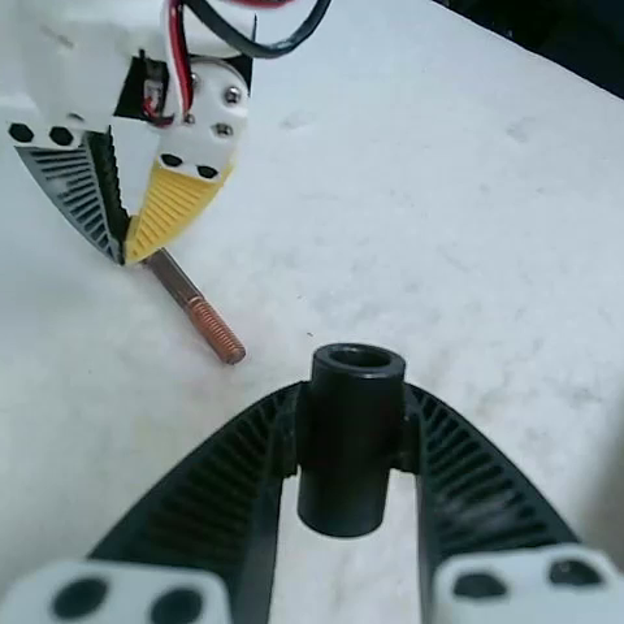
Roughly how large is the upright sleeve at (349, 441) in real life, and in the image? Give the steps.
Real span ~ 4.2 cm
Edges: (342, 538), (358, 343)
Apparent span = sqrt((358 - 342)**2 + (538 - 343)**2) = 196 px
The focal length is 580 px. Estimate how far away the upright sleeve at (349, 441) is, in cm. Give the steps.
Distance = focal length * real span / apparent span = 580 * 4.2 / 196 = 12.4 cm
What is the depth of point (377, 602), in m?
0.191
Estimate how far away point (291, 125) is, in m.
0.332
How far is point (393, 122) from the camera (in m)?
0.356
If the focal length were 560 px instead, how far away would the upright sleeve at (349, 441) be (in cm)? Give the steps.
Distance = focal length * real span / apparent span = 560 * 4.2 / 196 = 12.0 cm
